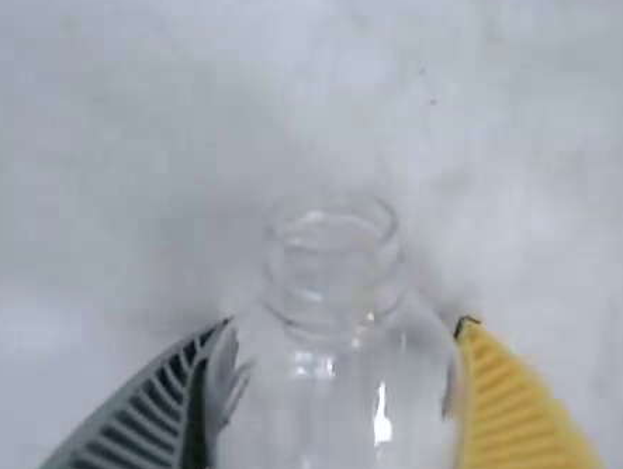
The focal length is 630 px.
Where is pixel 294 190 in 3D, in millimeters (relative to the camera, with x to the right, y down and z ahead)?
(-3, -8, 121)

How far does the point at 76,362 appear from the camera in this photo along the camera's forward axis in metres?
0.140

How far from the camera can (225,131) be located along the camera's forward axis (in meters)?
0.118

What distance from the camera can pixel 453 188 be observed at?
122 millimetres

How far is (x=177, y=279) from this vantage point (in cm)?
13.1

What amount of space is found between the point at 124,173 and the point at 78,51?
2.3 cm

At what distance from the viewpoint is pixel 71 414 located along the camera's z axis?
14.6cm

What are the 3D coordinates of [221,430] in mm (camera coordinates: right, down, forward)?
(-15, 33, 107)

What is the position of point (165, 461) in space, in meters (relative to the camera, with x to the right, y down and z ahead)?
(-0.021, 0.033, 0.092)

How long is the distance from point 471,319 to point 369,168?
39 millimetres

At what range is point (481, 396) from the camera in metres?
0.105

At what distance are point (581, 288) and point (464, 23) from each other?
0.059 meters

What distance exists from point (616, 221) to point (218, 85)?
0.080 meters

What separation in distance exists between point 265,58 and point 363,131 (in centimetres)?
2.2

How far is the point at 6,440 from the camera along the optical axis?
0.489ft

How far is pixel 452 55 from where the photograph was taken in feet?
0.368

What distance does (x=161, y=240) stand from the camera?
12.8 cm

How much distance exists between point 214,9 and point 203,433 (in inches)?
2.81
